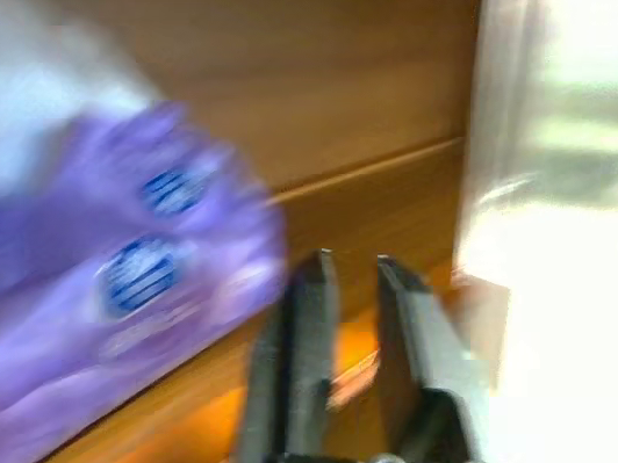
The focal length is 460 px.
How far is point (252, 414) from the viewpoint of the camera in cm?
7.5

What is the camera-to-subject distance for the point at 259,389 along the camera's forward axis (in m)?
0.078

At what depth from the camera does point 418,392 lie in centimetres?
7.4

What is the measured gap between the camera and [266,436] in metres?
0.069

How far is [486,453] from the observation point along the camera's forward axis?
0.065m

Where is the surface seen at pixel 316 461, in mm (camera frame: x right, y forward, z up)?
(1, 56, -28)

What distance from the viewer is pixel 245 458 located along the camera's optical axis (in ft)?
0.226

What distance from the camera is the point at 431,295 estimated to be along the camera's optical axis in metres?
0.097

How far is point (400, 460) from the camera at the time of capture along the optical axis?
56mm

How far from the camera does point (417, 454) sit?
0.254 ft
